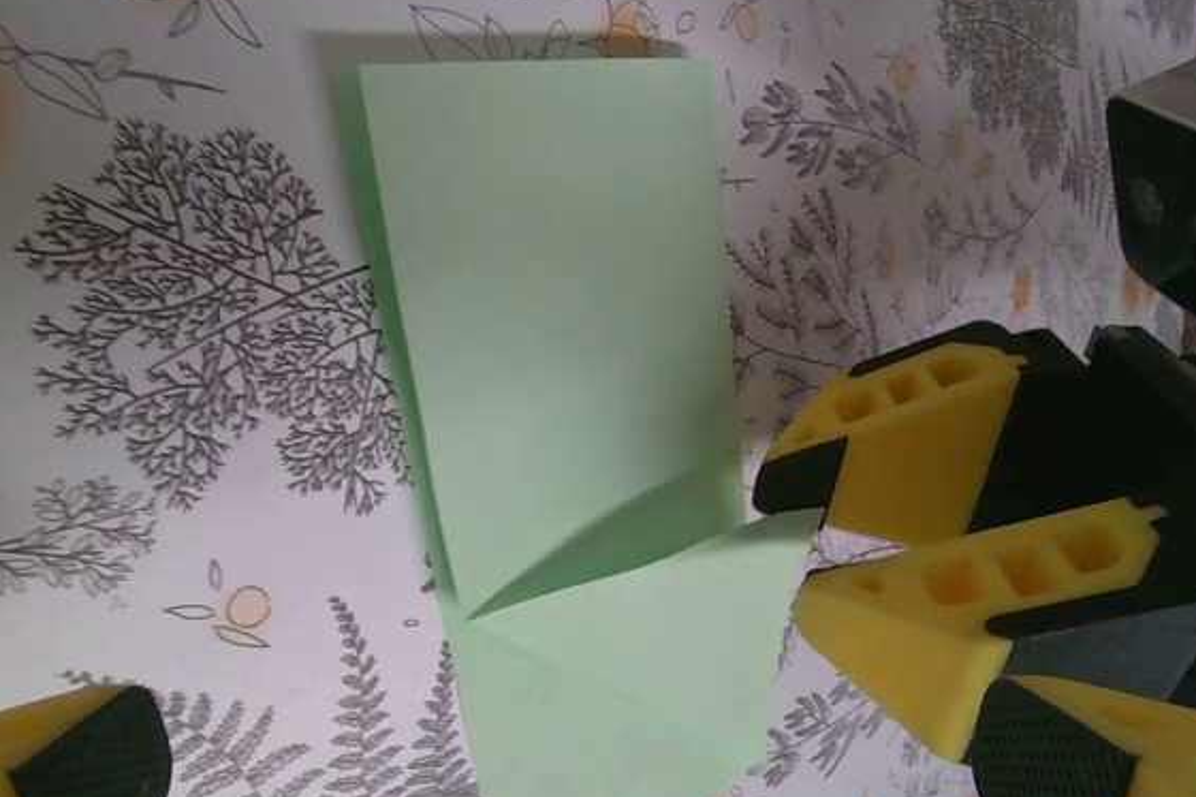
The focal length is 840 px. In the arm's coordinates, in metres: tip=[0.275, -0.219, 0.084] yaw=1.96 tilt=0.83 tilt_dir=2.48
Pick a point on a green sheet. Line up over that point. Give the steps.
Green sheet: at (537, 199)
Spot straight below the gripper: (288, 596)
Error right in the picture ≈ 0.057 m
Error up in the picture ≈ 0.074 m
Picture right, in the arm's axes = (cos(yaw), sin(yaw)) = (cos(1.96), sin(1.96)) = (-0.379, 0.925)
Picture up, in the arm's axes = (-sin(yaw), cos(yaw)) = (-0.925, -0.379)
Move = error right × picture right + error up × picture up = 0.057 × (-0.379, 0.925) + 0.074 × (-0.925, -0.379) = (-0.090, 0.025) m
New position = tip + move = (0.275, -0.219) + (-0.090, 0.025) = (0.185, -0.194) m
Length of the move = √((-0.090)² + 0.025²) = 0.093 m
Lined up to begin with (within 0.02 m)? 0.093 ≥ 0.02, so no
